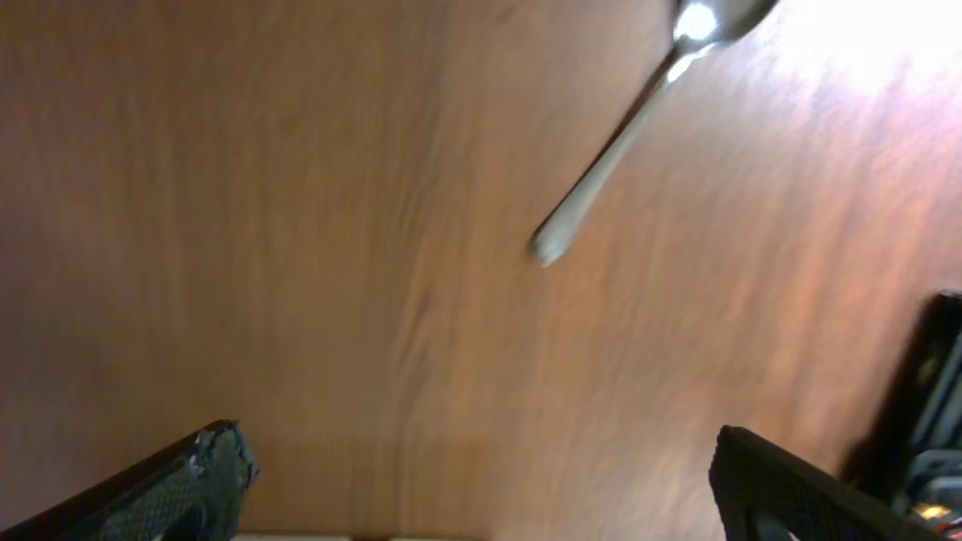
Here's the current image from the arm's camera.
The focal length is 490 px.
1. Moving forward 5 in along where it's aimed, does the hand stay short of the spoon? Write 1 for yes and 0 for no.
1
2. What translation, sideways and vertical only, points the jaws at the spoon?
Along its own axes, the gripper should go toward the spoon by 4.4 in right and 3.0 in up.
